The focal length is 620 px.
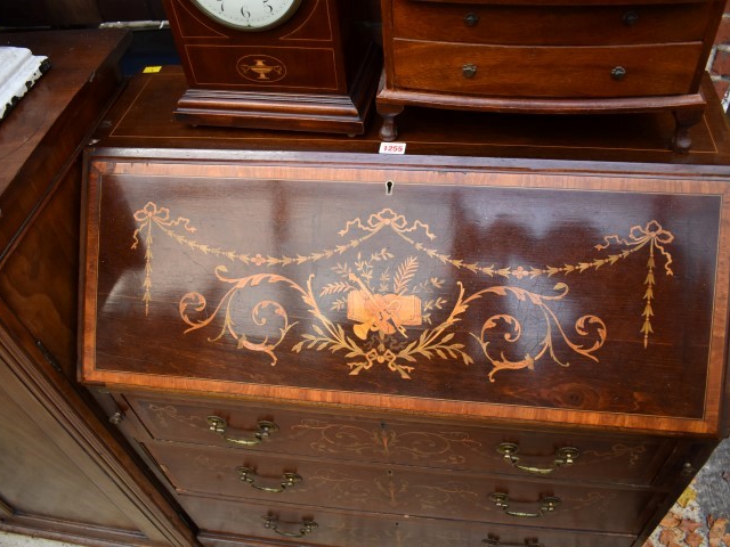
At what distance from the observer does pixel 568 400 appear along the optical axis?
1106 mm

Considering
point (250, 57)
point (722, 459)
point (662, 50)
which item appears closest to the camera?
point (662, 50)

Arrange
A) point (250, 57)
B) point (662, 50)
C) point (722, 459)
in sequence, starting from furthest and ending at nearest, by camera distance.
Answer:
point (722, 459), point (250, 57), point (662, 50)

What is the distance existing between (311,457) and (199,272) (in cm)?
49

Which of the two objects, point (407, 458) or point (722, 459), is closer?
point (407, 458)

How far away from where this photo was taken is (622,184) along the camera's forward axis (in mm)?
1108

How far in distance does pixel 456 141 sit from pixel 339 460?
726 millimetres

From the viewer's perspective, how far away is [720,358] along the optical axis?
1.08 m

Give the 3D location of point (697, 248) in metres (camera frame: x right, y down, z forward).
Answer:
(0.58, -0.04, 1.08)

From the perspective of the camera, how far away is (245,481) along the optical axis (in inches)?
58.7

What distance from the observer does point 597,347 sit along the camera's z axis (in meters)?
1.10

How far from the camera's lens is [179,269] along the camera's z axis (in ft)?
4.00

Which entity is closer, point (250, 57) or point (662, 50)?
point (662, 50)

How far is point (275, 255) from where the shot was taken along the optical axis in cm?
118

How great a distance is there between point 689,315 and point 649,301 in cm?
7

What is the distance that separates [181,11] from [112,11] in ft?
2.06

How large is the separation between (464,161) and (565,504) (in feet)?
2.64

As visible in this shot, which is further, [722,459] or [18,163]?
[722,459]

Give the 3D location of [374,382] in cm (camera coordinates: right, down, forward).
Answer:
(2, 20, 115)

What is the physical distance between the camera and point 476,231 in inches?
44.8

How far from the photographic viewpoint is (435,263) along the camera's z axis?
1.14m

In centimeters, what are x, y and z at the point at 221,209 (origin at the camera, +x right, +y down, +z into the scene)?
(-28, -13, 121)

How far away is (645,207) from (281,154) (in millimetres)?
676
